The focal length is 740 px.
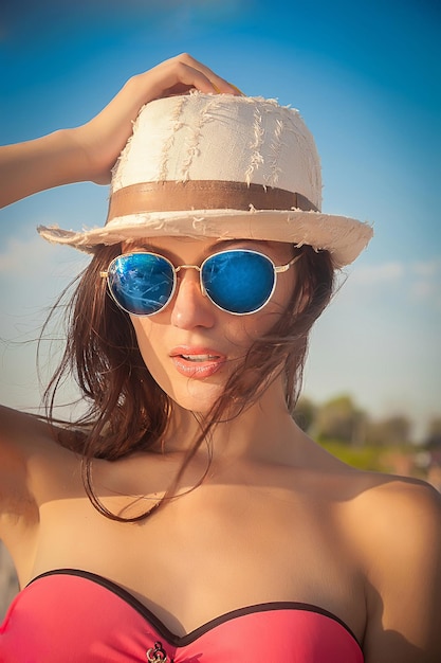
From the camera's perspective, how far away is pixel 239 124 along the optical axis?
177 centimetres

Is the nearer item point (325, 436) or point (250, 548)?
point (250, 548)

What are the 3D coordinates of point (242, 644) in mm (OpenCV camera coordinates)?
(47, 663, 1564)

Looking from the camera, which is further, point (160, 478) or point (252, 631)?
point (160, 478)

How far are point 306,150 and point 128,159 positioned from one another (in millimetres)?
451

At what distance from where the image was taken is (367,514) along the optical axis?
1813 millimetres

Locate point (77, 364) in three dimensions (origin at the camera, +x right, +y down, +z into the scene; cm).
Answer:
(-39, 9, 203)

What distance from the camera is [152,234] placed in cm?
172

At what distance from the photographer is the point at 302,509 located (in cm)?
183

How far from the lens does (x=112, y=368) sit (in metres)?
2.03

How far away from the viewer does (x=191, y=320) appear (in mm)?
1693

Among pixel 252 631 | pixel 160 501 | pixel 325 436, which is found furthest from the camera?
pixel 325 436

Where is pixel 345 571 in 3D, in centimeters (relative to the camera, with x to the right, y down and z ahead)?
(29, 56, 172)

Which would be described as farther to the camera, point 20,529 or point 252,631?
point 20,529

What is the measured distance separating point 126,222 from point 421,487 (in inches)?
38.3

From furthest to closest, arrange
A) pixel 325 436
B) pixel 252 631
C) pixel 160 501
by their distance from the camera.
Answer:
1. pixel 325 436
2. pixel 160 501
3. pixel 252 631

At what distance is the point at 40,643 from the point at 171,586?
306mm

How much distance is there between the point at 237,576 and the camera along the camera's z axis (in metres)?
1.68

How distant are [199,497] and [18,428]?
0.51 meters

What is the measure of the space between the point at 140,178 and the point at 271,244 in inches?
14.0

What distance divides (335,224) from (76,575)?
1022mm

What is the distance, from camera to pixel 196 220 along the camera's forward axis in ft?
5.38

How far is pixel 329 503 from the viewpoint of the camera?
6.07 ft
